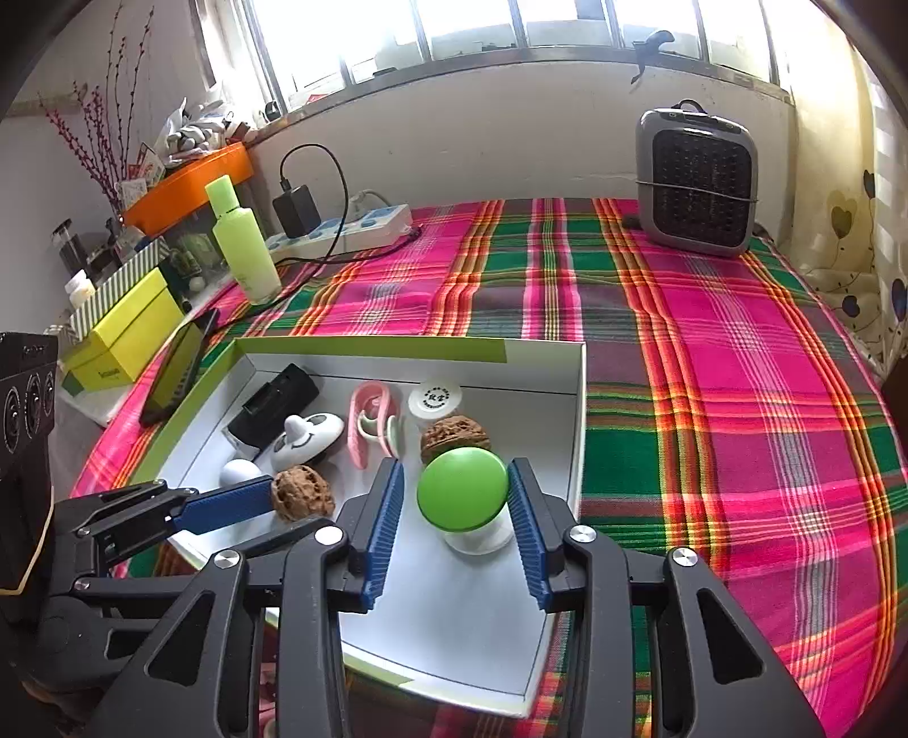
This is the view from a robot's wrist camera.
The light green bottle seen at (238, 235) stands 0.137 m high.
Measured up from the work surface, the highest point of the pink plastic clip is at 0.018 m.
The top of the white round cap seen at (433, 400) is 0.020 m above the work surface.
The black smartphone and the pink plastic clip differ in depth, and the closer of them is the pink plastic clip.
